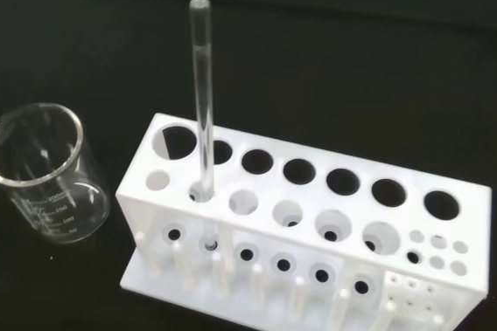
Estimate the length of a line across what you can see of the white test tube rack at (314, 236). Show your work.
Physical span ≈ 22.7 cm
Edges: (117, 200), (488, 284)
Span in the image = √((488 - 117)² + (284 - 200)²) = 380 px
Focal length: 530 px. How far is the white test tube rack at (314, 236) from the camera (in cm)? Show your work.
Depth = focal length · physical span / span in the image = 530 · 22.7 / 380 = 31.7 cm
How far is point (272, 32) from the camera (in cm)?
55.1
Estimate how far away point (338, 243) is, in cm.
31.6
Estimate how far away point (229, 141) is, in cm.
36.5
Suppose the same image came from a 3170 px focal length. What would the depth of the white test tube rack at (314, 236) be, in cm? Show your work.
Depth = focal length · physical span / span in the image = 3170 · 22.7 / 380 = 189.4 cm
